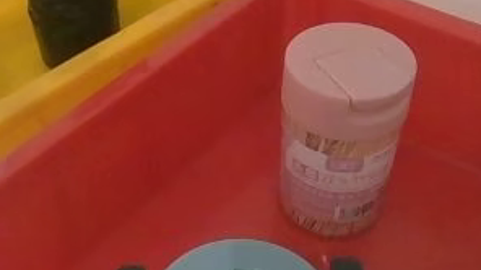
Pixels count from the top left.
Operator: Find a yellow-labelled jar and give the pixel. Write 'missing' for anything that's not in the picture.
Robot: missing
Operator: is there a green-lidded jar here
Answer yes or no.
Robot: No
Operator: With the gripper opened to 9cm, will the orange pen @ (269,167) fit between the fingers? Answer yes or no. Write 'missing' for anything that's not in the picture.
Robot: missing
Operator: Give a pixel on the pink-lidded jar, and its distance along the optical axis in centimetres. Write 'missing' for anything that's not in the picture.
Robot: (345,127), 23cm
